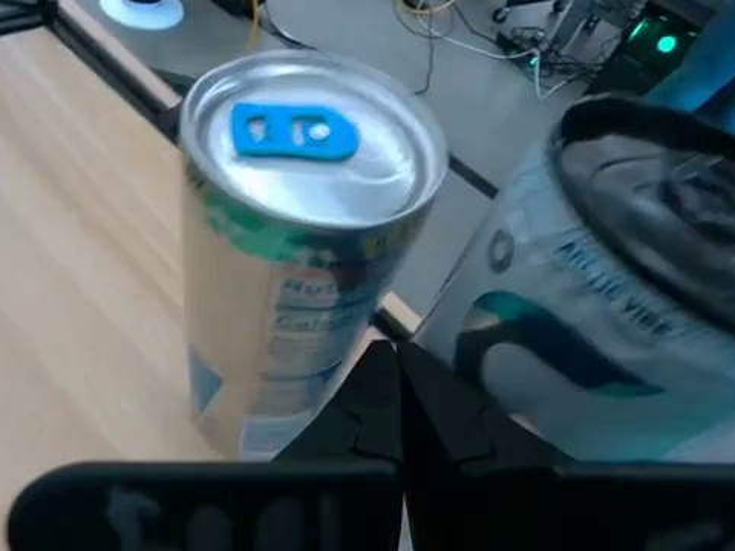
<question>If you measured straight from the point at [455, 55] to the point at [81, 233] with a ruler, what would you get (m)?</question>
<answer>2.410 m</answer>
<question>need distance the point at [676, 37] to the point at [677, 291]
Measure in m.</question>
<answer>2.445 m</answer>
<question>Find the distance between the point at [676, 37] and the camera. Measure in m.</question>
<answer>1.993 m</answer>
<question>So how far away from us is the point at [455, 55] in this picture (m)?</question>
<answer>2.342 m</answer>
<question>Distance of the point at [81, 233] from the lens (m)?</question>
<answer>0.221 m</answer>
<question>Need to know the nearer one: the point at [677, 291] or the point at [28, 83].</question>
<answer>The point at [677, 291]</answer>
